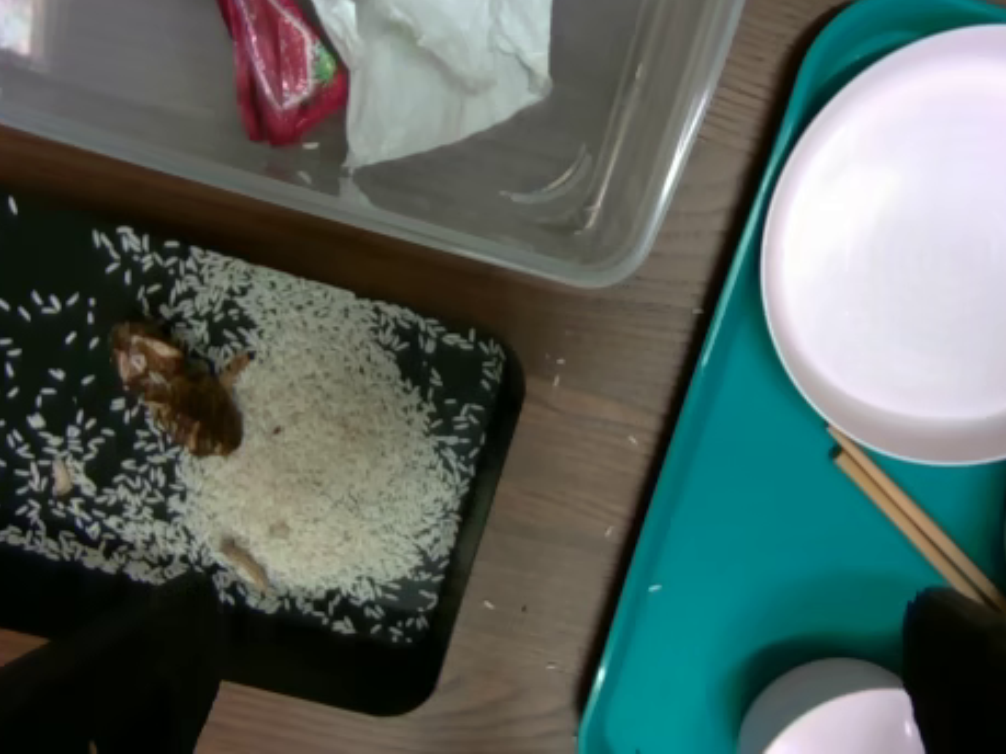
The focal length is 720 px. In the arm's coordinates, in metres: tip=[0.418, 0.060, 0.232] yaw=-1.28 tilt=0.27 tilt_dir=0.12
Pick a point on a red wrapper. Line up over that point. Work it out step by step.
Red wrapper: pixel (290, 75)
Spot straight below the gripper: (542, 337)
Gap right in the image ≈ -0.099 m
Gap up in the image ≈ 0.108 m
Image right, in the arm's axes = (cos(yaw), sin(yaw)) = (cos(-1.28), sin(-1.28)) = (0.287, -0.958)
Image up, in the arm's axes = (-sin(yaw), cos(yaw)) = (0.958, 0.287)
Move = gap right · image right + gap up · image up = -0.099 · (0.287, -0.958) + 0.108 · (0.958, 0.287) = (0.075, 0.126) m
Goal = tip + move = (0.418, 0.060) + (0.075, 0.126) = (0.493, 0.186) m
Distance to move = √(0.075² + 0.126²) = 0.147 m
Lined up before the move (within 0.02 m)? 0.147 ≥ 0.02, so no
